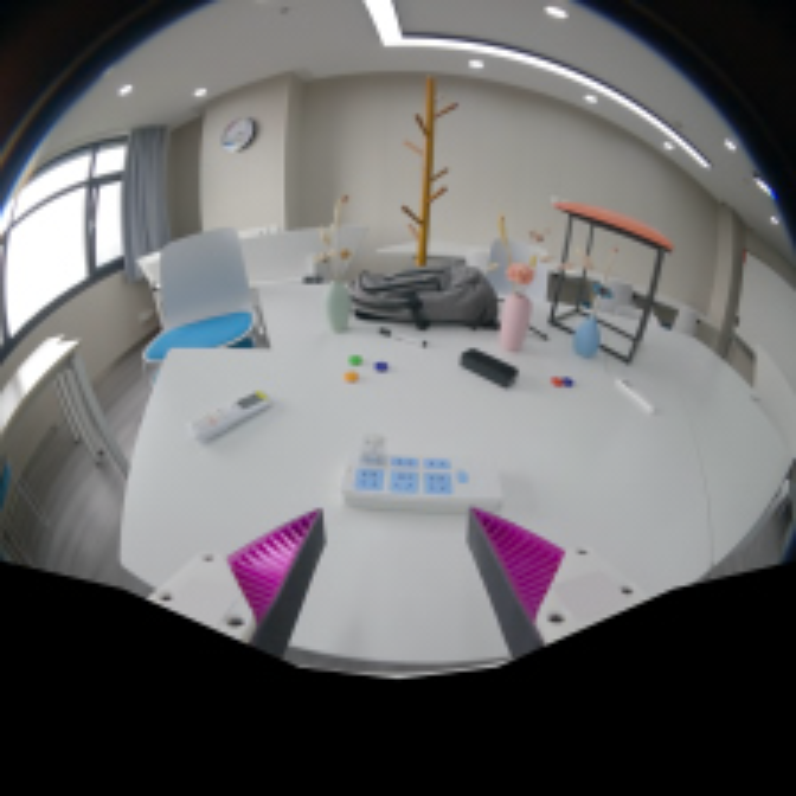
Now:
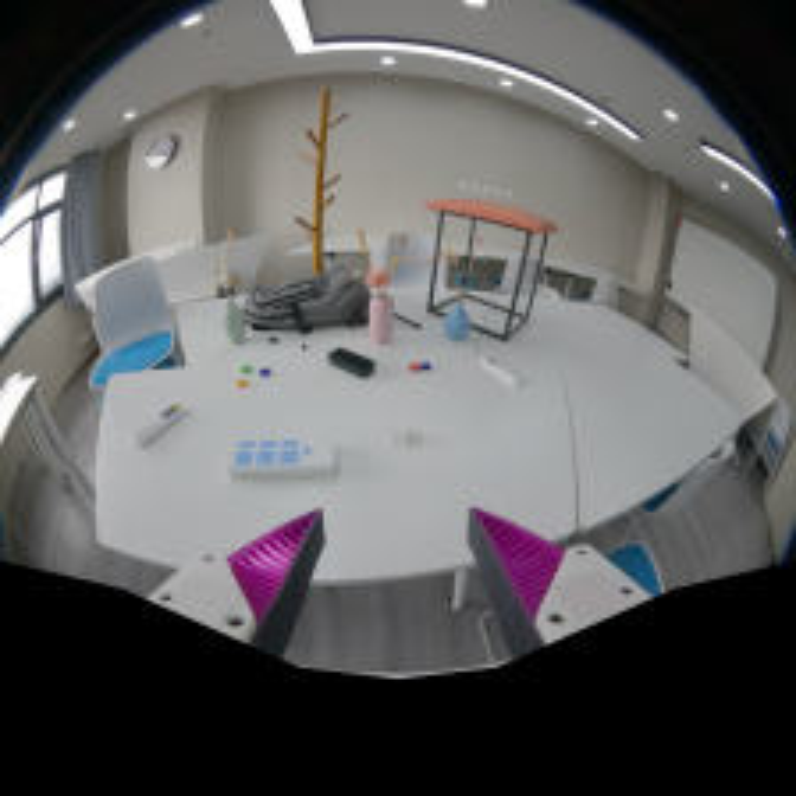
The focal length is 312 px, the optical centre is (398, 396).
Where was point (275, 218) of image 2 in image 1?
[363, 215]
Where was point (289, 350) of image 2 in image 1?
[407, 345]
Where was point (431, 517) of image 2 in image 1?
[607, 564]
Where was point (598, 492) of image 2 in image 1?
[723, 529]
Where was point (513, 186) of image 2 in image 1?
[602, 206]
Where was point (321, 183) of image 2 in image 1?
[429, 173]
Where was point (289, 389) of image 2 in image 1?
[415, 390]
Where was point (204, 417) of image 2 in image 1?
[300, 413]
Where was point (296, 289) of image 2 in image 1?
[412, 278]
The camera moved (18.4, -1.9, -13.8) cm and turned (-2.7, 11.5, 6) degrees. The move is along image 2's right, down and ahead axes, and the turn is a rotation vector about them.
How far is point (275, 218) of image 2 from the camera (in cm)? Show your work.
Match in image 1: (363, 215)
Lens distortion: too large to triangulate
Depth by eye: about 249.0 cm
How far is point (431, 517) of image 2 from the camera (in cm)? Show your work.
Match in image 1: (607, 564)
Lens distortion: too large to triangulate
Depth by eye: about 50.5 cm
